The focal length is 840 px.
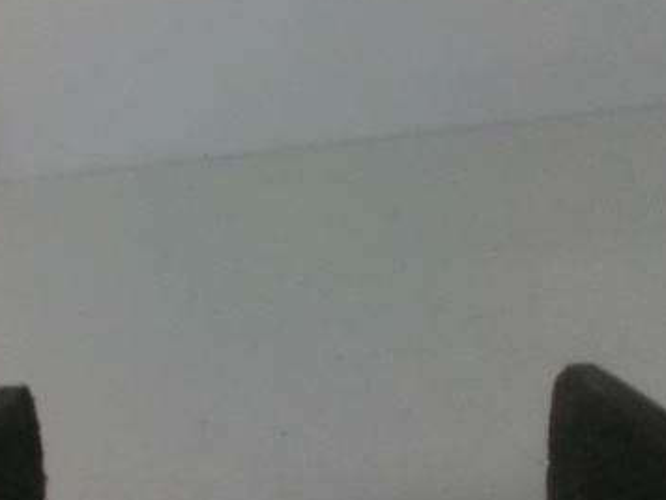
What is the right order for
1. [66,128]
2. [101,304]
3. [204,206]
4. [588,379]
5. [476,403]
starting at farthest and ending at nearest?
1. [66,128]
2. [204,206]
3. [101,304]
4. [476,403]
5. [588,379]

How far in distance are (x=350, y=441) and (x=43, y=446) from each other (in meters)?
0.140

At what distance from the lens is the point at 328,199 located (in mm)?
575

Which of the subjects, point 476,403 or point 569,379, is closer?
point 569,379

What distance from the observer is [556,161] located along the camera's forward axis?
1.940 feet

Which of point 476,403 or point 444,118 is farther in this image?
point 444,118

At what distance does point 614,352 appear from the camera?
1.331 feet

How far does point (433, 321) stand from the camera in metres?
0.440

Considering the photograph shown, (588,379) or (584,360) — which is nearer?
(588,379)

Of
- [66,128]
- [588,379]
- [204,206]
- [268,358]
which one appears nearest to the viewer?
[588,379]

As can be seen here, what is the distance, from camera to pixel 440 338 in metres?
0.428

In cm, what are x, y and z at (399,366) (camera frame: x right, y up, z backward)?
(3.2, -5.6, -41.2)

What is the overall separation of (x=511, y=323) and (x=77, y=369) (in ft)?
0.729

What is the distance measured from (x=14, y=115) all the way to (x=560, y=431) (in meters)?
0.582

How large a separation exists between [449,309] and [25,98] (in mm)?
361

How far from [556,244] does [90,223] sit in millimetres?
306

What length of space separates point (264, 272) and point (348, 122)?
186mm

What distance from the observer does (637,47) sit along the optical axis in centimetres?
62.5

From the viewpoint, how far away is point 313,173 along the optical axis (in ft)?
2.014

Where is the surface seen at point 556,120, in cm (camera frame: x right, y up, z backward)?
(16.9, 9.8, -65.2)

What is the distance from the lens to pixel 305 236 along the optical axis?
53.1 cm

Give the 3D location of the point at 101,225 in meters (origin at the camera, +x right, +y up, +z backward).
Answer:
(-0.158, 0.017, -0.571)

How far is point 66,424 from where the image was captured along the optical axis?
0.395 m
